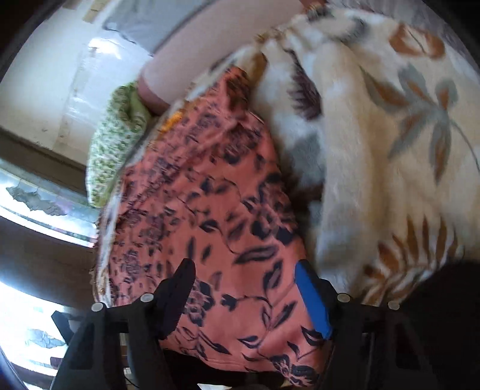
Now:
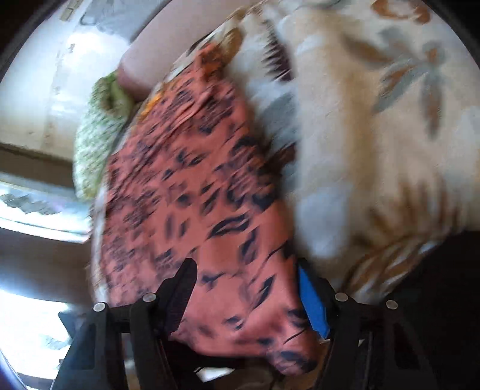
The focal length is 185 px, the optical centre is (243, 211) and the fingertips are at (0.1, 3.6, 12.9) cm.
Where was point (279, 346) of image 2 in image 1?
[293, 362]
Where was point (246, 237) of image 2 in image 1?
[270, 267]
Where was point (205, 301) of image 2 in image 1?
[223, 320]
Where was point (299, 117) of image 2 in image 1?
[324, 158]
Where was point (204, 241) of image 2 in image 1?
[228, 268]
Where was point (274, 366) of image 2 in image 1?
[287, 379]
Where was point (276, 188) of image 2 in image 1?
[299, 226]
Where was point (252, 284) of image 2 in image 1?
[272, 308]
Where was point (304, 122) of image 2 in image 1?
[328, 164]
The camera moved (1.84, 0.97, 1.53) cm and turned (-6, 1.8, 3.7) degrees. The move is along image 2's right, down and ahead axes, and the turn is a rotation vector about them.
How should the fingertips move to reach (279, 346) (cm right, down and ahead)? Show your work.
Match in image 1: (293, 362)
Lens distortion: too large to triangulate
Estimated depth ≈ 11.4 cm
Right of the camera ≈ 2.8 cm
Down from the camera ≈ 10.5 cm
Offset = (right, down, depth) − fingertips = (2.8, 10.5, 11.4) − (0.1, 3.6, 12.9) = (2.7, 6.9, -1.5) cm
If I closed now, would that point be between the fingertips? no
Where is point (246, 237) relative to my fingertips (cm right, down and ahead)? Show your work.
Match in image 1: (270, 267)
Lens distortion: small
With the camera's turn undone = (270, 267) rotated by (6, -1.8, -3.7) degrees = (266, 245)
Shift in x = 266 − 246 = 20 px
Pixels from centre = 266 − 243 = 23 px
Depth = (focal length × move right − pixels from centre × move ahead) / shift = (185 × 1.84 − 23 × 1.53) / 20 = (340.4 − 35.19) / 20 = 305.21 / 20 = 15.3 cm
Right of the camera = (x − centre x) × depth / focal length = (246 − 243) × 15.3 / 185 = 0.2 cm
Down from the camera = (y − centre y) × depth / focal length = (237 − 211) × 15.3 / 185 = 2.2 cm
Offset = (right, down, depth) − fingertips = (0.2, 2.2, 15.3) − (0.1, 3.6, 12.9) = (0.1, -1.4, 2.4) cm
If I closed now, would that point be between the fingertips? no
